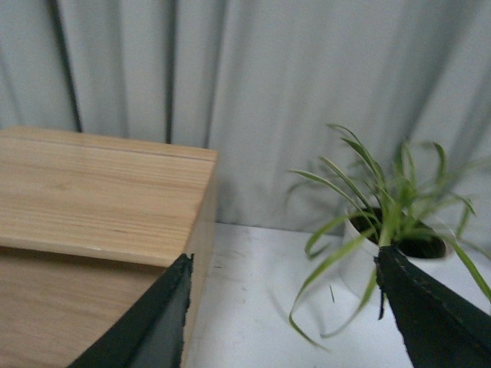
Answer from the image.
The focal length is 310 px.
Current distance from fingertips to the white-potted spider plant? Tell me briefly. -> Roughly 43.5 centimeters.
